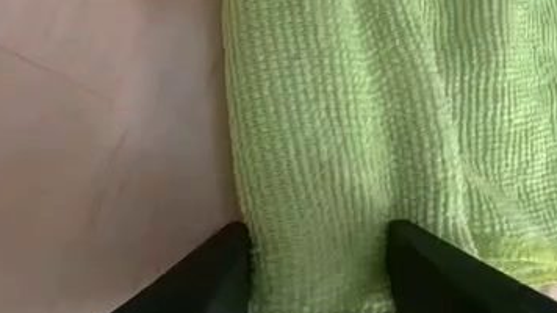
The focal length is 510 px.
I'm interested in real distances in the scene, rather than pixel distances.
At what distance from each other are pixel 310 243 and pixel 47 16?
0.068 meters

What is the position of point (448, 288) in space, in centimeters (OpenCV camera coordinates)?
(2.5, 2.0, 7.6)

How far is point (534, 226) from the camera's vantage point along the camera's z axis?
12.7cm

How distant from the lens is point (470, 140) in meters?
0.123

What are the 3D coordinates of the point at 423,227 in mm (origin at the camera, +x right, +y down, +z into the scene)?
(31, 15, 111)

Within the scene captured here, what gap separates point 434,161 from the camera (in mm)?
112

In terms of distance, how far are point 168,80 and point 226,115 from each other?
0.046 feet

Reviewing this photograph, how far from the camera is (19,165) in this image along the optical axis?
0.304 ft

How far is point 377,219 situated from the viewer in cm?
10.8

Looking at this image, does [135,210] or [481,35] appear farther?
[481,35]

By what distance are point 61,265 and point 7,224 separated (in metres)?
0.012

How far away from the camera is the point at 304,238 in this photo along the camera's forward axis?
104mm

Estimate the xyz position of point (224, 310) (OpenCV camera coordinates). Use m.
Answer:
(-0.008, 0.024, 0.079)

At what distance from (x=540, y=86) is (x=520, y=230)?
3.8cm

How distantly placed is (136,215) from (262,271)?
0.027 metres

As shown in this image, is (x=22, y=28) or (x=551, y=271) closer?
(x=22, y=28)

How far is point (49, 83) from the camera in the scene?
0.096m

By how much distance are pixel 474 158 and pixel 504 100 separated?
0.054ft

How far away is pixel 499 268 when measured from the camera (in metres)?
0.122

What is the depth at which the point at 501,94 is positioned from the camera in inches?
4.92

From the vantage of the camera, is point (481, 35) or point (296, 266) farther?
point (481, 35)
